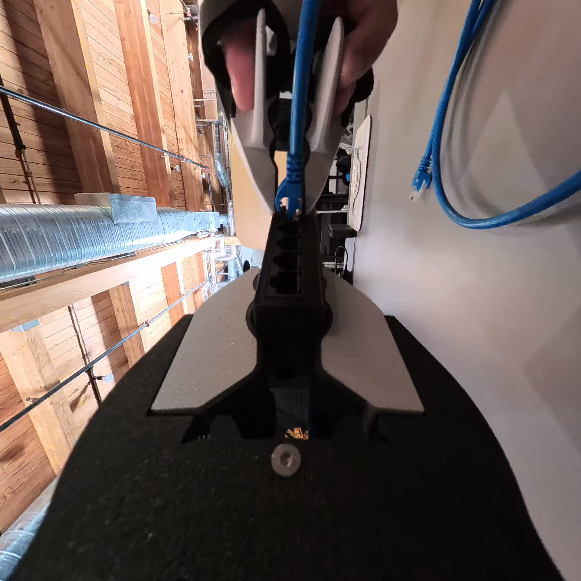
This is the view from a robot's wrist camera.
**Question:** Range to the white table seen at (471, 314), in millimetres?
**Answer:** It's 172 mm away.

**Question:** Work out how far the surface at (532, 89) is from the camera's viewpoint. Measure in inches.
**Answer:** The surface at (532, 89) sits about 5.1 in away.

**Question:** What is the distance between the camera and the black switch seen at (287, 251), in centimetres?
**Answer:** That's 10.3 cm.

